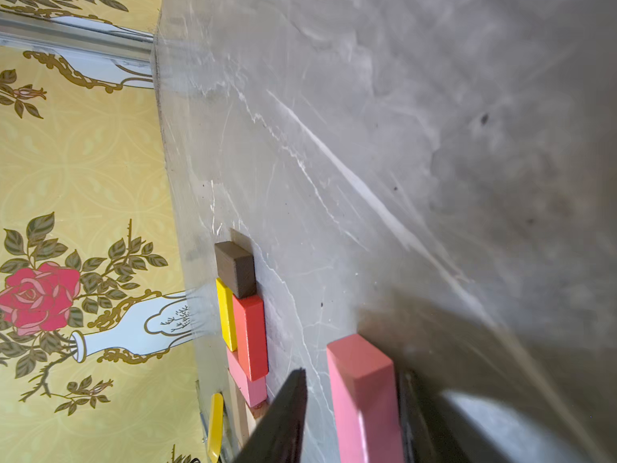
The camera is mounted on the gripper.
1. Distance the end effector must still advance to draw even with the yellow block located at (223, 291)? (Unit: meters) Use a full sentence.
Projected onto the approach axis, the distance from the fingertips to the yellow block located at (223, 291) comes to 0.105 meters.
2. I'm trying to aim at the pink crossbar block located at (362, 374) — tell me the sideways and up/down shift. (Unit: meters) Use a full sentence.
Before approaching the pink crossbar block located at (362, 374), the arm must first move 0.004 meters to the right and 0.011 meters up.
3. Should the end effector go left or right so it's aligned with the red block located at (247, 307)? Use a full sentence.
For alignment with the red block located at (247, 307), the direction of travel is left.
4. Lateral offset, tool tip to the yellow block located at (223, 291)? (Unit: meters) Use a full sentence.
Relative to the jaws, the side-to-side position of the yellow block located at (223, 291) is 0.098 meters to the left.
5. What's the remaining forward stroke to the red block located at (247, 307)? (Unit: meters) Use a full sentence.
Looking down the gripper's axis, the fingertips are behind the red block located at (247, 307) by 0.080 meters.
